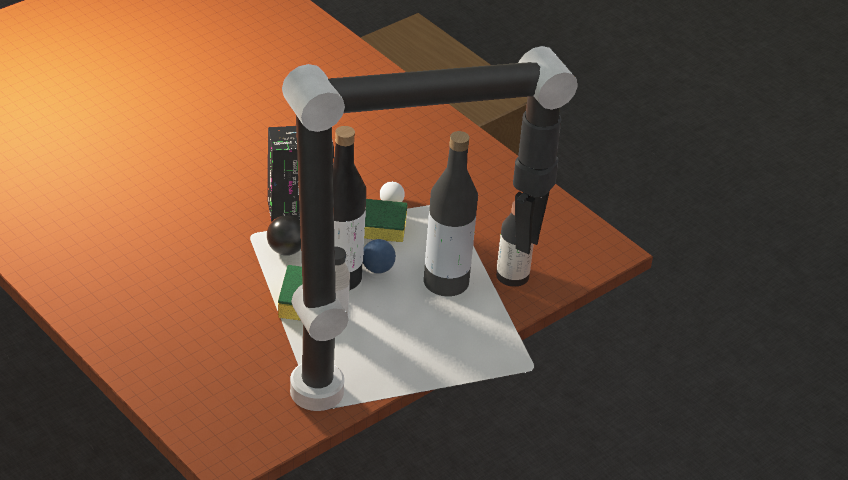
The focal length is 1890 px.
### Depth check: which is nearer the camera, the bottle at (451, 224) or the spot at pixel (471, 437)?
The bottle at (451, 224).

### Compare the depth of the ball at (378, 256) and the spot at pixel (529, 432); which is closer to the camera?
The ball at (378, 256).

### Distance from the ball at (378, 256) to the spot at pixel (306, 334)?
0.32 meters.

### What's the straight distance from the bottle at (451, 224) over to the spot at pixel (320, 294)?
0.34 meters.

